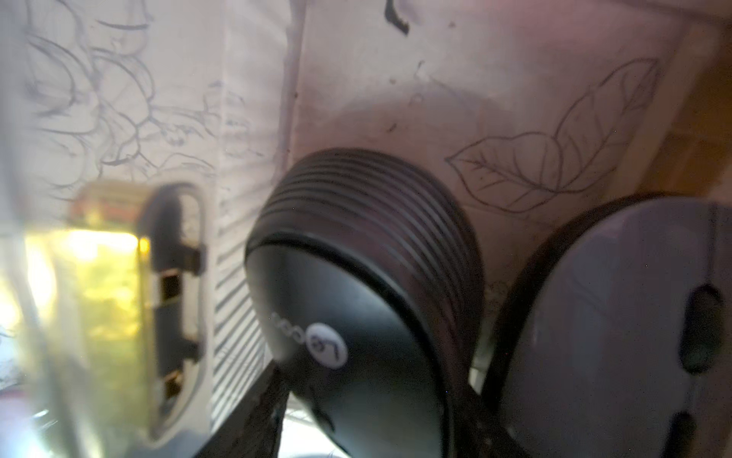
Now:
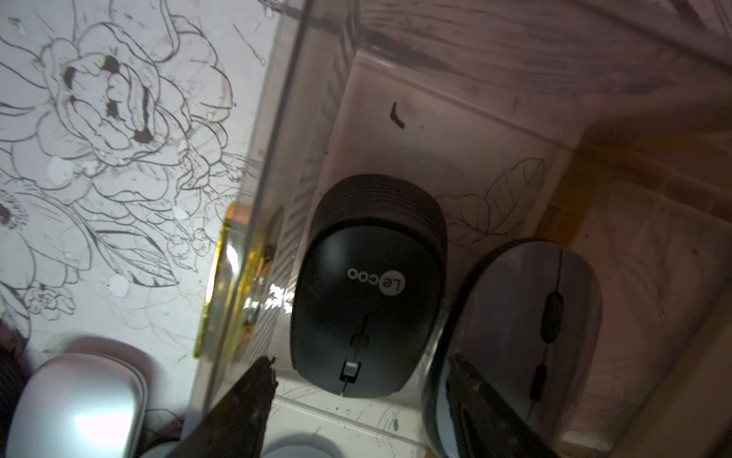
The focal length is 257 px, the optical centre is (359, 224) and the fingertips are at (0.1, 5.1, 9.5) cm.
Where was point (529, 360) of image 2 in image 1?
[657, 407]
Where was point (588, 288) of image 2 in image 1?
out of view
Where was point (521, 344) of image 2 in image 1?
[640, 381]
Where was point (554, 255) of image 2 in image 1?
[699, 217]
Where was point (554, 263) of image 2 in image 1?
[700, 232]
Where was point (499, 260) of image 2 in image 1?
[583, 239]
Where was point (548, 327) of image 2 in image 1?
[693, 347]
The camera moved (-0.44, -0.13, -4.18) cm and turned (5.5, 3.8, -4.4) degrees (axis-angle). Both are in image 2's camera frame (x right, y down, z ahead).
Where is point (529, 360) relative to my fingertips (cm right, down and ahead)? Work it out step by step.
Same point in image 1: (657, 407)
Lens distortion: small
With the camera's turn undone = (657, 407) rotated by (-5.5, -3.8, 4.4) degrees = (625, 454)
Parallax in x = 625 - 529 = 96 px
Pixels from centre = 625 - 359 = 266 px
Depth = (focal length * move right - pixels from centre * move ahead) / parallax = (257 * (-0.44) - 266 * (-4.18)) / 96 = (-113.08 - (-1111.88)) / 96 = 998.8 / 96 = 10.4 cm
Right of the camera: about 6.9 cm
Down from the camera: about 5.1 cm
Offset = (right, down, depth) - fingertips = (6.9, 5.1, 10.4) - (0.1, 5.1, 9.5) = (6.8, 0.0, 0.9) cm
Between the fingers? no
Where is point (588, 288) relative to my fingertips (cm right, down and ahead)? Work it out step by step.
Same point in image 1: out of view, so can't triangulate
Depth by eye: about 10.8 cm
Right of the camera: about 9.6 cm
Down from the camera: about 2.5 cm
Offset = (right, down, depth) - fingertips = (9.6, 2.5, 10.8) - (0.1, 5.1, 9.5) = (9.5, -2.6, 1.3) cm
Between the fingers? no
